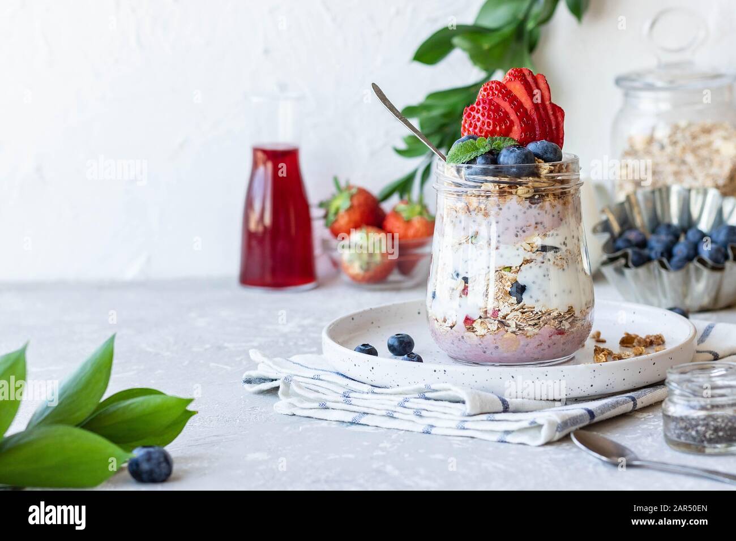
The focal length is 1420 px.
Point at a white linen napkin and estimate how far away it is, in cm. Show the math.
Position in the image: (453, 402)
Edge pixels: (250, 391), (732, 354)
Apparent size = sqrt((732 - 250)^2 + (391 - 354)^2) = 483 px
Real size: about 25.9 cm
Distance = focal length * real size / apparent size = 1420 * 25.9 / 483 = 76.1 cm
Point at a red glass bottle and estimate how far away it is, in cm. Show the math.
Position in the image: (277, 223)
Edge pixels: (274, 144), (278, 288)
Apparent size = sqrt((278 - 274)^2 + (288 - 144)^2) = 144 px
Real size: about 11.5 cm
Distance = focal length * real size / apparent size = 1420 * 11.5 / 144 = 113.4 cm
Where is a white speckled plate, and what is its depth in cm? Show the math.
Position in the image: (505, 376)
Edge pixels: (322, 350), (693, 352)
Apparent size = sqrt((693 - 322)^2 + (352 - 350)^2) = 371 px
Real size: about 20.5 cm
Distance = focal length * real size / apparent size = 1420 * 20.5 / 371 = 78.5 cm
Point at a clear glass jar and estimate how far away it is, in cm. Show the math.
Position in the image: (509, 264)
Edge pixels: (508, 166), (510, 363)
Apparent size = sqrt((510 - 508)^2 + (363 - 166)^2) = 197 px
Real size: about 10.7 cm
Distance = focal length * real size / apparent size = 1420 * 10.7 / 197 = 77.1 cm
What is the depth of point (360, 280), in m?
1.13
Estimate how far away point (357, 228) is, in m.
1.13
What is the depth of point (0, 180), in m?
1.17
